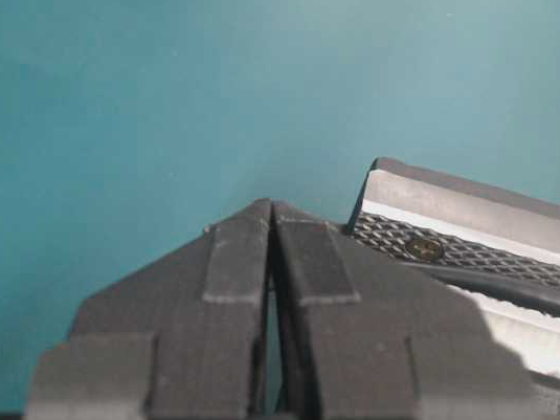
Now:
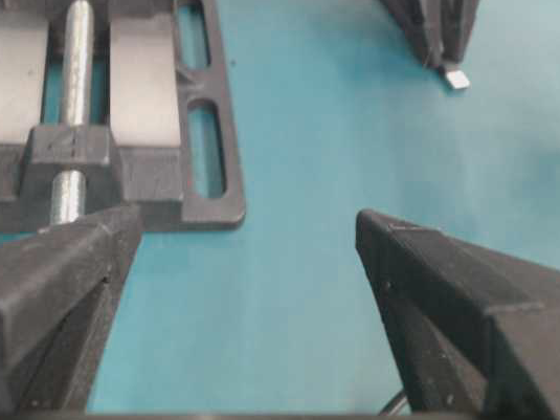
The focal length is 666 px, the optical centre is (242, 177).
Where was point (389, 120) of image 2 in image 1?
out of view
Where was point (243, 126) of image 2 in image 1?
out of view
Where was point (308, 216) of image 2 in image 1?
out of view
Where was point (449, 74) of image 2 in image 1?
out of view
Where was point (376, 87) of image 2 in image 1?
out of view
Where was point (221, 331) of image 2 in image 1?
out of view
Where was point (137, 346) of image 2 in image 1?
out of view
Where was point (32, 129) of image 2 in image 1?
out of view
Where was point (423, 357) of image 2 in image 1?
on the gripper
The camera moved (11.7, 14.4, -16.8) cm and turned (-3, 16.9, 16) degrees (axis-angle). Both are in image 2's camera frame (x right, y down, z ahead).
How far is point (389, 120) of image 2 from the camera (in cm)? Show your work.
In image 1: out of view, so can't triangulate
Estimated depth ≈ 38.5 cm
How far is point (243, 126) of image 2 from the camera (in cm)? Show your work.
In image 1: out of view, so can't triangulate
Estimated depth ≈ 36.0 cm
